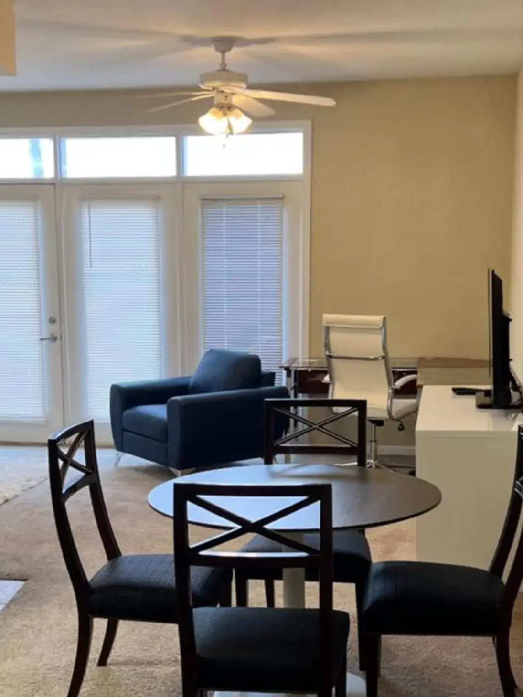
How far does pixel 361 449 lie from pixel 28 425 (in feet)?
14.9

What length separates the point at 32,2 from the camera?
452 cm

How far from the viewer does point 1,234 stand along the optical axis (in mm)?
7354

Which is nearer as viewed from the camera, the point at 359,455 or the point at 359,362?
the point at 359,455

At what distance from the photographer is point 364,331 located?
239 inches

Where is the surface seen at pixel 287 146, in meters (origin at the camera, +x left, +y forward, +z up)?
(-0.18, 6.98, 1.43)

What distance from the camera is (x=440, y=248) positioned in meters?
6.77

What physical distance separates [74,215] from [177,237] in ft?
2.68

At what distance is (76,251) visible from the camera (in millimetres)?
7293

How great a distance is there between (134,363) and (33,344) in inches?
32.0

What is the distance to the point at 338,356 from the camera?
20.3ft

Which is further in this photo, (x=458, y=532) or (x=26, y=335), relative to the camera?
(x=26, y=335)

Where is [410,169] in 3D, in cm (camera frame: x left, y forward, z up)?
(-103, 674, 123)

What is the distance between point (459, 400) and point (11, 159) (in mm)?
4186

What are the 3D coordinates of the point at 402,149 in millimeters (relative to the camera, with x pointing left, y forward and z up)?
(-975, 6728, 1363)

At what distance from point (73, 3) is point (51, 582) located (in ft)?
8.73

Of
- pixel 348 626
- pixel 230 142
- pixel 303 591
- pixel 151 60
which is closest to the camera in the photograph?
pixel 348 626

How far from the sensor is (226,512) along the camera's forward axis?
2432mm

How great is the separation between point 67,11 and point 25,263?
9.73ft

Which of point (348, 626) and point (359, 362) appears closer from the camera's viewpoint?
point (348, 626)

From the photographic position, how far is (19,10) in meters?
4.68

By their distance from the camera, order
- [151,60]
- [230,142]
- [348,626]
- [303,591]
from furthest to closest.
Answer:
1. [230,142]
2. [151,60]
3. [303,591]
4. [348,626]

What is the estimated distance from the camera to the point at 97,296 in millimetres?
7314
